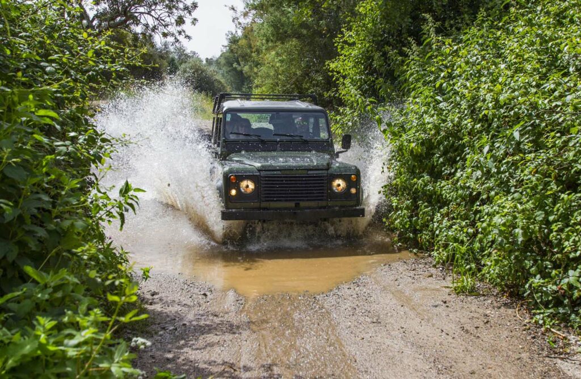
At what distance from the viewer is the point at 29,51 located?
12.3 ft

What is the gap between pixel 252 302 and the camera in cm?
529

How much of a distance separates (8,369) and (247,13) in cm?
3241

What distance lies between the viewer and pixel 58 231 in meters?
2.93

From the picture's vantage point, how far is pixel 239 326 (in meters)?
4.57

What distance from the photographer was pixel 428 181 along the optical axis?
696 cm

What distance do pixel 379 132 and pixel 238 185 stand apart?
326cm

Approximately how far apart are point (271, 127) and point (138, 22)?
45.0ft

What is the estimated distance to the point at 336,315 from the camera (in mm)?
4848

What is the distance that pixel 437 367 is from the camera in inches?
148

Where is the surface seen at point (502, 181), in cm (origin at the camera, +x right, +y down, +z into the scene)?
(209, -8, 539)

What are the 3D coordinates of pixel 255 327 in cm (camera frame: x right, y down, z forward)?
(-30, 115, 456)

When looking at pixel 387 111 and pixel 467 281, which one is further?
pixel 387 111

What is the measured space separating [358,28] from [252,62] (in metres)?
33.3

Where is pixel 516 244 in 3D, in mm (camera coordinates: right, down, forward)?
(2019, 495, 4898)

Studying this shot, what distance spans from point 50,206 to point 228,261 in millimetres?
4243

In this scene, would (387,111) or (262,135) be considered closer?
(262,135)

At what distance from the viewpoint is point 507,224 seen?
189 inches

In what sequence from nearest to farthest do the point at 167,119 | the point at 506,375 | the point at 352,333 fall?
1. the point at 506,375
2. the point at 352,333
3. the point at 167,119

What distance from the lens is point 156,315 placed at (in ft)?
15.7

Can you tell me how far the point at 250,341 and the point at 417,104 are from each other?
15.1ft

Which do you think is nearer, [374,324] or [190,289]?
[374,324]

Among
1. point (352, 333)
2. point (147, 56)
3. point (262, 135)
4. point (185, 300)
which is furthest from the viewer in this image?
point (147, 56)
